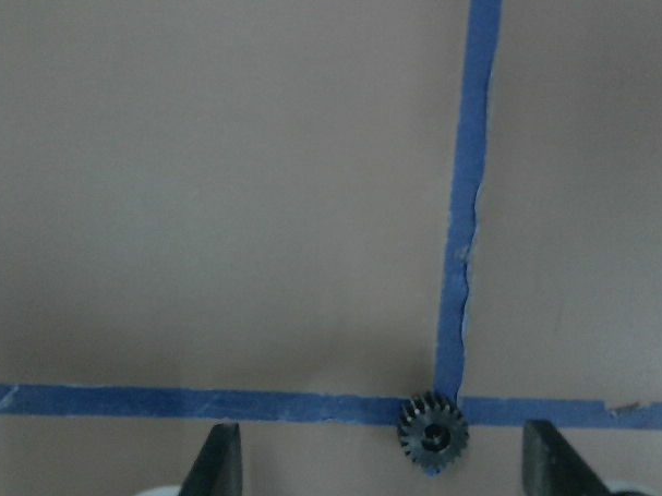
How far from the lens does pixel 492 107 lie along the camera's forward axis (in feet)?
0.519

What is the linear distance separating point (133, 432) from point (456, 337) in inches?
4.30

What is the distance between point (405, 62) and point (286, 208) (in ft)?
0.190

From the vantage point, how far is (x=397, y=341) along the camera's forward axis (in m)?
0.164

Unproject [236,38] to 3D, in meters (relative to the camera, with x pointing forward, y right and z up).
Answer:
(0.153, -0.028, 0.063)

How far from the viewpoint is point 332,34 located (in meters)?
0.154

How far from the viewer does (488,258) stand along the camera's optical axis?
0.535ft

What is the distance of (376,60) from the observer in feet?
0.510

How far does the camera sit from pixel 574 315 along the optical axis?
166mm

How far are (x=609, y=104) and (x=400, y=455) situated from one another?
0.436ft

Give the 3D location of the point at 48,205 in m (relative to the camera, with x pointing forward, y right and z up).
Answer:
(0.156, -0.086, 0.013)

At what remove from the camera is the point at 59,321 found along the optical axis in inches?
6.27

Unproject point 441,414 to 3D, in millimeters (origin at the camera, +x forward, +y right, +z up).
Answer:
(160, 35, -53)

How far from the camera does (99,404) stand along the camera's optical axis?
0.532ft

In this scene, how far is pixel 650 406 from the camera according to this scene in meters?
0.171

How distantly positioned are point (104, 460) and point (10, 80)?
0.398ft

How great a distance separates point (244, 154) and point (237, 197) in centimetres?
1.4

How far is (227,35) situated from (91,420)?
12.8 cm
